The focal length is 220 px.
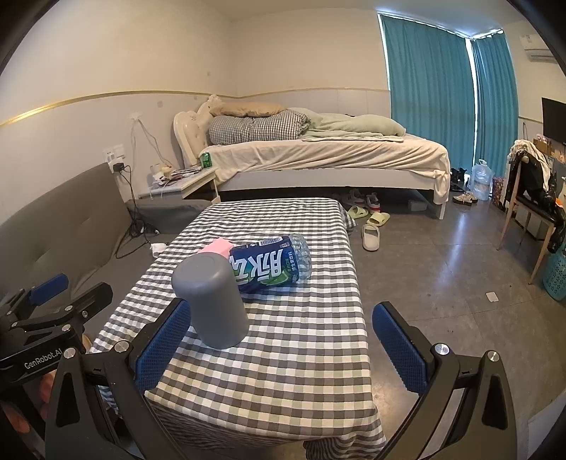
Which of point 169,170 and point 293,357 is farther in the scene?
point 169,170

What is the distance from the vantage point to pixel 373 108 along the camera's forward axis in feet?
7.674

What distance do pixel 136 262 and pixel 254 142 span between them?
121.5cm

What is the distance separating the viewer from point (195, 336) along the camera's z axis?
0.248m

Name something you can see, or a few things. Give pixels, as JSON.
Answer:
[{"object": "blue-labelled water bottle", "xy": [272, 263]}, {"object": "chair", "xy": [530, 205]}]

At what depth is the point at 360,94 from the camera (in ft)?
7.475

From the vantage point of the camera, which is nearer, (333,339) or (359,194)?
(333,339)

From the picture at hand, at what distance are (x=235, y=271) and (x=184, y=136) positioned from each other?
1622 millimetres

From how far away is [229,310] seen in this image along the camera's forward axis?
0.712 feet

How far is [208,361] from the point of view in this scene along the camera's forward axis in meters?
0.216

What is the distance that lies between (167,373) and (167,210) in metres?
0.909

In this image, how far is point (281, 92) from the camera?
2.438 m

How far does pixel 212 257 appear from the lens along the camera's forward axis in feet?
0.738

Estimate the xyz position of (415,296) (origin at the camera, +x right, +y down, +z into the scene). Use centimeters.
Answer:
(62.4, 27.7, 86.4)

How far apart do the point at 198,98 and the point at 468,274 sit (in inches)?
102.50

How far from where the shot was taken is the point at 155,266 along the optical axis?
0.394 metres

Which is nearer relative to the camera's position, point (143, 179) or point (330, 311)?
point (330, 311)

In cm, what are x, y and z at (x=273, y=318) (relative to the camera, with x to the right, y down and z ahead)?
(-1.1, 10.5, 27.0)
